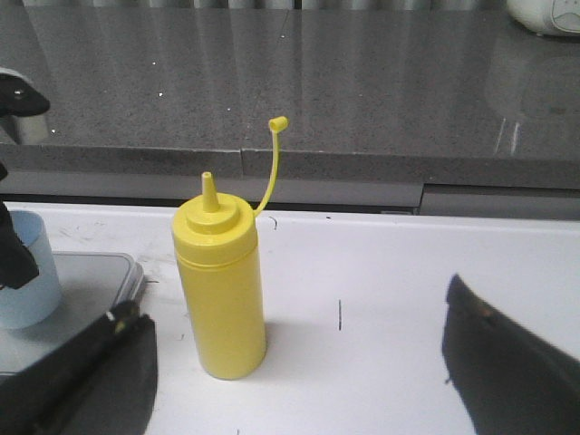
How much approach distance remains between the fingertips and the yellow seasoning bottle, in cm? A rough figure will do. Answer in JSON.
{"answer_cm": 18}
The pale blue cup: still ahead of the fingertips after they advance 14 cm in the direction they face? Answer in JSON.
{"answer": true}
Which direction and how far sideways to align the fingertips with the pale blue cup, in cm? A rough figure will do. Answer in JSON. Positive means right.
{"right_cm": -21}
Is the yellow seasoning bottle leftward or rightward of the gripper? Answer in JSON.
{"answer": "left"}
